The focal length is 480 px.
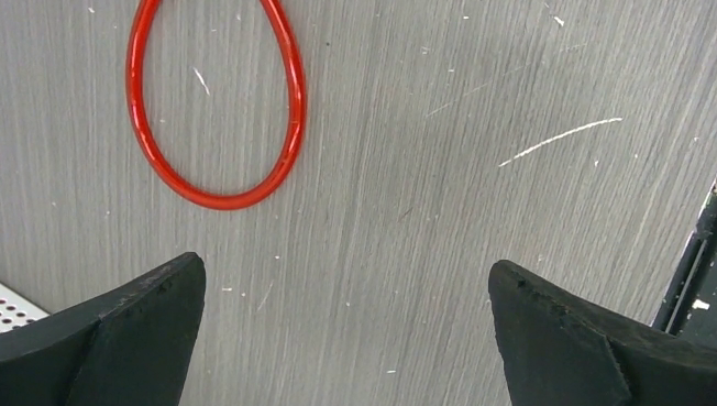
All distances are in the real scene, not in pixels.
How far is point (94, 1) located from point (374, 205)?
0.978ft

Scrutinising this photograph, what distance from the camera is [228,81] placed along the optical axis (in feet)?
1.254

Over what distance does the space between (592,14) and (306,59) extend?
0.193 m

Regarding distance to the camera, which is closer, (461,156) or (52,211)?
(461,156)

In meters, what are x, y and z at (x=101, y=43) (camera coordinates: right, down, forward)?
(-0.225, -0.140, 0.412)

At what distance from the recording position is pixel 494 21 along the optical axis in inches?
12.21

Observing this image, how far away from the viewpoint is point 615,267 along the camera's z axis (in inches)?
12.84

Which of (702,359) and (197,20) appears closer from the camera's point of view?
(702,359)

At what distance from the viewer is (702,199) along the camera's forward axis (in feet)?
0.982

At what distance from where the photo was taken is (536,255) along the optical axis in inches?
13.43

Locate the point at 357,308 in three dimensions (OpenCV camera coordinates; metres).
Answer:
(-0.001, 0.089, 0.399)

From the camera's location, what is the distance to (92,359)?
0.084 metres

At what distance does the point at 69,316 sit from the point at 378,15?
293 millimetres

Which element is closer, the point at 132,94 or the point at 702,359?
the point at 702,359

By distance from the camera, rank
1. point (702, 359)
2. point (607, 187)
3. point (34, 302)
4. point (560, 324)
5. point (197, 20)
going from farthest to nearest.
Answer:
1. point (34, 302)
2. point (197, 20)
3. point (607, 187)
4. point (560, 324)
5. point (702, 359)

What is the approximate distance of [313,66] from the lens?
356mm

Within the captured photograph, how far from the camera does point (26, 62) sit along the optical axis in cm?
44.5

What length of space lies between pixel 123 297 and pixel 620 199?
1.014 feet

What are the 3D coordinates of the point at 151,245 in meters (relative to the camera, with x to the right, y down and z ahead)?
(-0.200, 0.041, 0.454)

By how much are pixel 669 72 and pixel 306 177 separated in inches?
10.03

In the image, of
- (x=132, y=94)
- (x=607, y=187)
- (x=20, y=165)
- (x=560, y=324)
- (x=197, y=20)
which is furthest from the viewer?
(x=20, y=165)

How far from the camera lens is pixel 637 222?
0.314 meters

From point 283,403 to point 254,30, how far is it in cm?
33.7
